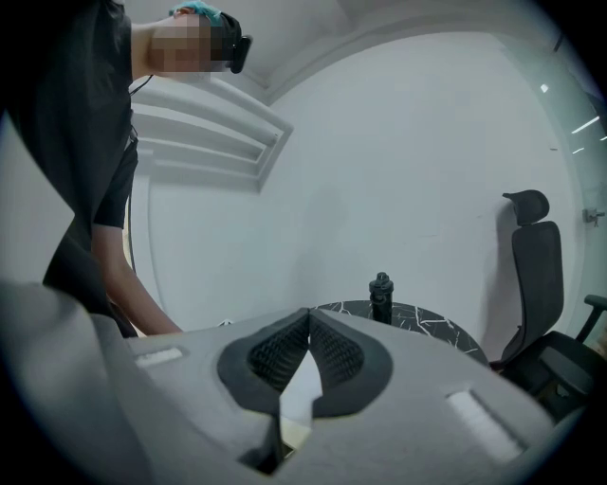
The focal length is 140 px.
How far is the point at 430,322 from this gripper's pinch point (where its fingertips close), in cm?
64.0

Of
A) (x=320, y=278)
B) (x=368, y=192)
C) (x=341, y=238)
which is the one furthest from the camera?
(x=320, y=278)

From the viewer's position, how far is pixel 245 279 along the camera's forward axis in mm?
1150

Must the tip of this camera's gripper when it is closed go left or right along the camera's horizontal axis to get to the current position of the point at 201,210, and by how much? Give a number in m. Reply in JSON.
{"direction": "left", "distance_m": 0.781}

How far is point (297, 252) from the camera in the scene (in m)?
1.166

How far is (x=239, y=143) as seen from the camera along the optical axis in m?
1.122

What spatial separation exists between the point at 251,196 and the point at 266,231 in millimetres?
369

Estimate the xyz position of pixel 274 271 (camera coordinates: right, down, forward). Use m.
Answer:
(-0.306, 0.307, 1.354)

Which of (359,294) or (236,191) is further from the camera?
(236,191)

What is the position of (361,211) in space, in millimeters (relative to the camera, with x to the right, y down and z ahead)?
(346, -175, 847)

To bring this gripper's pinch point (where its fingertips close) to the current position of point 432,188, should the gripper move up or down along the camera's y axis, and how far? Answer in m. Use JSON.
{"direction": "up", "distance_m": 0.329}

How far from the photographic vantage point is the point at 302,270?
1159mm

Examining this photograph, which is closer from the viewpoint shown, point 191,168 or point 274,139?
point 191,168

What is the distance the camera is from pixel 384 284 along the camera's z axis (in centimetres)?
45.0

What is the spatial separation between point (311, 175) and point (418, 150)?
722 millimetres

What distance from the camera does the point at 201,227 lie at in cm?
92.1

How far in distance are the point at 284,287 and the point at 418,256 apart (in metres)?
1.108

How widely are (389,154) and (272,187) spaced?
0.966 m

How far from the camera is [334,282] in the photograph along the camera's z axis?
1.002 metres

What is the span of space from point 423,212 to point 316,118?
1015 mm

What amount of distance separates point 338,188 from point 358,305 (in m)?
0.732

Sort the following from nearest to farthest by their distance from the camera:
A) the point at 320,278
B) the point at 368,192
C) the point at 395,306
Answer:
the point at 395,306 → the point at 368,192 → the point at 320,278

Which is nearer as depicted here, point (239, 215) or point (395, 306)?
point (395, 306)

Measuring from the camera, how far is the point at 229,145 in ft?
3.597

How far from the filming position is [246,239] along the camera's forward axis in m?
1.207

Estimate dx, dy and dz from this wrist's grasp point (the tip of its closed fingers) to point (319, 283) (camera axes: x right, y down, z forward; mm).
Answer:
(108, 288, 973)

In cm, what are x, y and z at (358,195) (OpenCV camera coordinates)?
(33.0, -27.7, 84.4)
